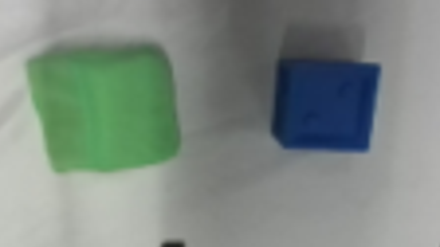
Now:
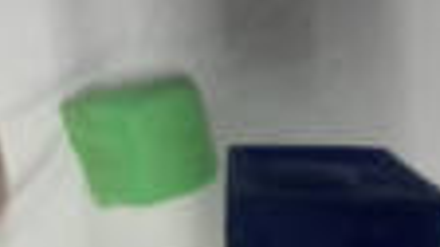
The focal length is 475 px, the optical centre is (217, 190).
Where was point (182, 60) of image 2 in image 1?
[157, 30]
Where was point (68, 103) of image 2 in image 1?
[35, 60]
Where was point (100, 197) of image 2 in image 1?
[57, 161]
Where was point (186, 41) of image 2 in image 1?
[163, 12]
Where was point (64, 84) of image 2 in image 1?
[33, 39]
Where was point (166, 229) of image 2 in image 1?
[123, 202]
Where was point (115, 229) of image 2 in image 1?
[70, 196]
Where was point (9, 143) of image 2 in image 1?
out of view
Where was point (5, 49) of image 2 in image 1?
out of view
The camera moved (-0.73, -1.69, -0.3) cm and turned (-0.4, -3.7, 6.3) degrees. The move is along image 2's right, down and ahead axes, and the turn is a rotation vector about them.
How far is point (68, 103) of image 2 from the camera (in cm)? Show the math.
Same point in image 1: (35, 60)
Lens distortion: small
Without the rotation = (35, 60) rotated by (0.4, 3.7, -6.3) degrees = (56, 78)
Disparity in y = 78 - 103 = -25 px
Pixels from centre = 78 - 190 = -112 px
Depth = (focal length * move down - pixels from centre * move ahead) / disparity = (475 * (-1.69) - (-112) * (-0.3)) / (-25) = (-802.75 - 33.6) / (-25) = -836.35 / (-25) = 33.5 cm
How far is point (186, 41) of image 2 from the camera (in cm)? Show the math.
Same point in image 1: (163, 12)
Lens distortion: small
Without the rotation = (163, 12) rotated by (0.4, 3.7, -6.3) degrees = (174, 15)
Disparity in y = 15 - 41 = -26 px
Pixels from centre = 15 - 190 = -175 px
Depth = (focal length * move down - pixels from centre * move ahead) / disparity = (475 * (-1.69) - (-175) * (-0.3)) / (-26) = (-802.75 - 52.5) / (-26) = -855.25 / (-26) = 32.9 cm
